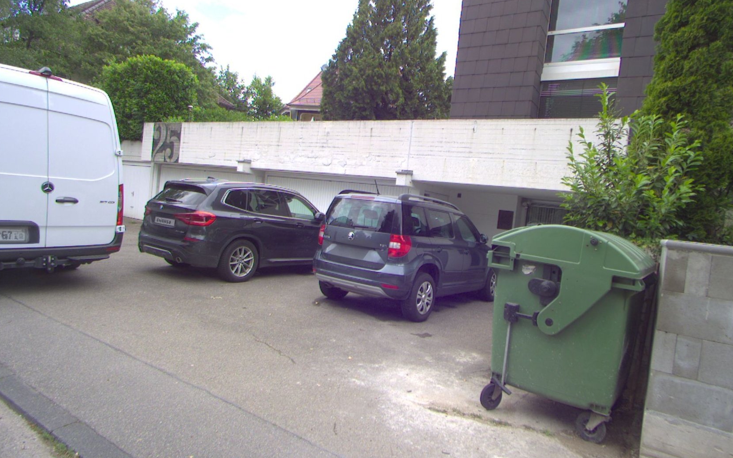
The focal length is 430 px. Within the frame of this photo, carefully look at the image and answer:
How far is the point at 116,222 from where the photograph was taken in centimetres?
623

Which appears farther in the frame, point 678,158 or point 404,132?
point 404,132

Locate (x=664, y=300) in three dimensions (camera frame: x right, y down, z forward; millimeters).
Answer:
(1972, 455, 2772)

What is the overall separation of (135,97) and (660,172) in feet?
55.5

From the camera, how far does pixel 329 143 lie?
11.2 meters

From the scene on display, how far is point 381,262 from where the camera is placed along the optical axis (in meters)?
5.65

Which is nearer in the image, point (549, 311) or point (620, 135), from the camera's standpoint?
point (549, 311)

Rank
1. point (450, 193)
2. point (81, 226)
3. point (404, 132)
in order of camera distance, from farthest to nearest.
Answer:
1. point (450, 193)
2. point (404, 132)
3. point (81, 226)

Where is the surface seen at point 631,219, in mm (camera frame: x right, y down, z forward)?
(2525, -80, 4003)

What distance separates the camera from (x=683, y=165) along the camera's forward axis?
411 cm

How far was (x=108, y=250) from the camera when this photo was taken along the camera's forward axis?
6140 millimetres

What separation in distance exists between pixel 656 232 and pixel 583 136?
1.27 metres

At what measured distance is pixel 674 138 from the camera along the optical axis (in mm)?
4036

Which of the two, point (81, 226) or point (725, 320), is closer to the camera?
point (725, 320)

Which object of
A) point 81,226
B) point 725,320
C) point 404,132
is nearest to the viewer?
point 725,320

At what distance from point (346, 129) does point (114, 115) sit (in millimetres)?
5679

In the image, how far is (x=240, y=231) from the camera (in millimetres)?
7229

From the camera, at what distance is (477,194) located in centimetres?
1133

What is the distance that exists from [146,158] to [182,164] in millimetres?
2034

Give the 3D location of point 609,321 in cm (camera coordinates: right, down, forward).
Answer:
(163, 60, 282)

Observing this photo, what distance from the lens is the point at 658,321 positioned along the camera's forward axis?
3.07 meters

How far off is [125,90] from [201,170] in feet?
15.4

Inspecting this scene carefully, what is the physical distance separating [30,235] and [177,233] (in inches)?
73.1
